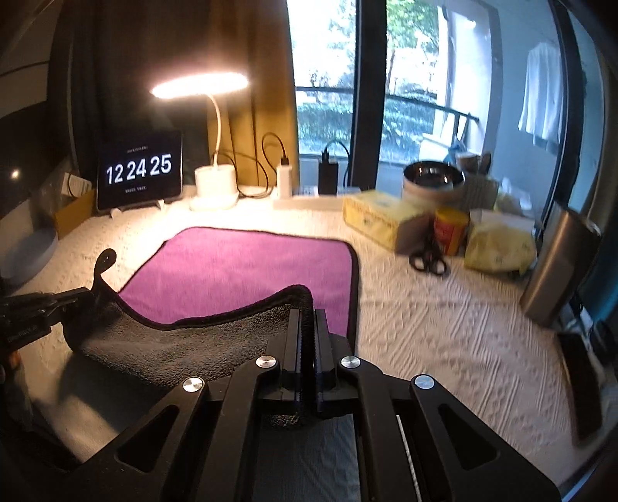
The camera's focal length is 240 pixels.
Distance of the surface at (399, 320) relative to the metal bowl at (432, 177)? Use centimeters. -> 30 cm.
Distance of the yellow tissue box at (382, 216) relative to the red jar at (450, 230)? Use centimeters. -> 11 cm.
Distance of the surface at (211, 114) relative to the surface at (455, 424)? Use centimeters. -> 62 cm.
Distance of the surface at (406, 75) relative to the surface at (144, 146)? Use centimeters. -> 225 cm.
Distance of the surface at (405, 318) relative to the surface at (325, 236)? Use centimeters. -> 19 cm.
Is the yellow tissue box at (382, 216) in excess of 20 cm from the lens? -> Yes.
